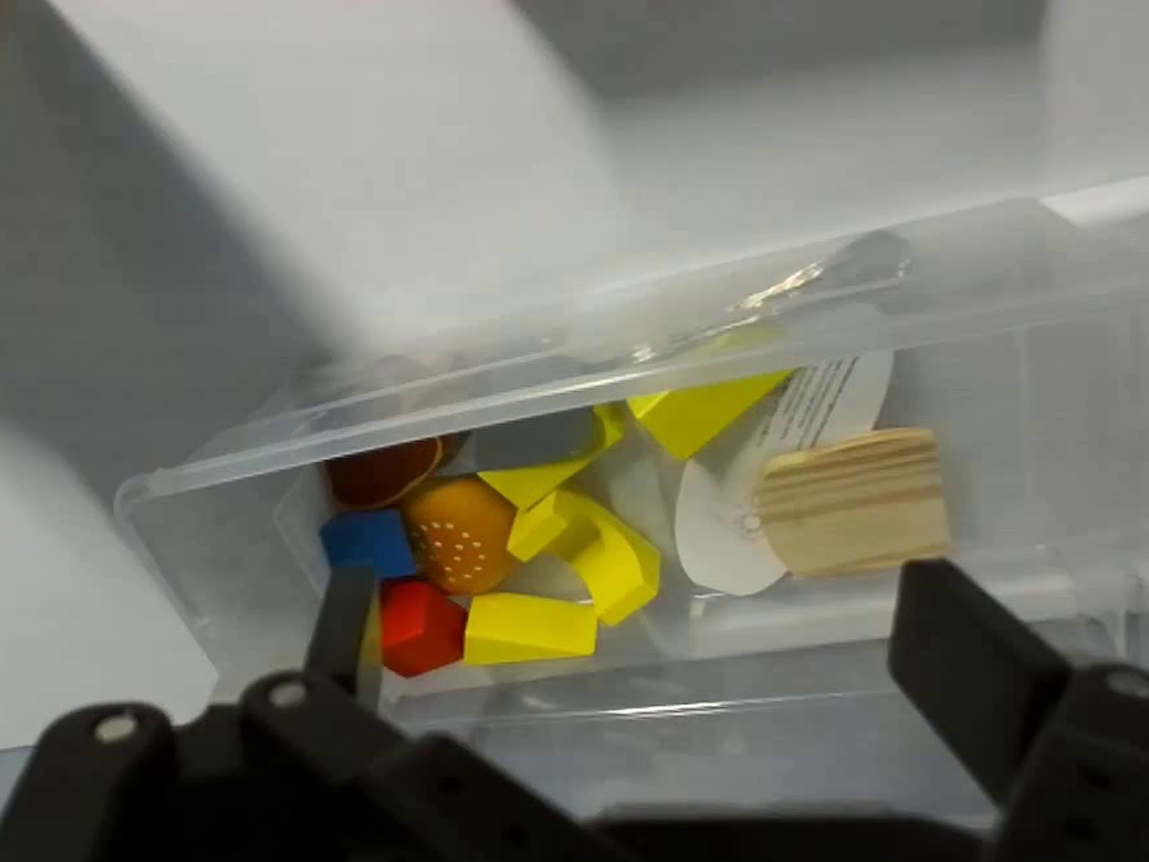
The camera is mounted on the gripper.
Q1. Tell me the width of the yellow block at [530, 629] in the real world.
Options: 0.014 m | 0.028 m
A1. 0.028 m

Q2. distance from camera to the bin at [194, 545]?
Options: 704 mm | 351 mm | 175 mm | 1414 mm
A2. 351 mm

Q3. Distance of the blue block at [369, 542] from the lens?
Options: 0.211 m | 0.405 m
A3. 0.405 m

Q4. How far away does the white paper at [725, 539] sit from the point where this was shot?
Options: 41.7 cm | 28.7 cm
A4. 41.7 cm

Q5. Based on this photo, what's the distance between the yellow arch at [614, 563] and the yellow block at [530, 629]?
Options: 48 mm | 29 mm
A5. 48 mm

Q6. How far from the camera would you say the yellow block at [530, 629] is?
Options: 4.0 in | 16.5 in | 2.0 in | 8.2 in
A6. 16.5 in

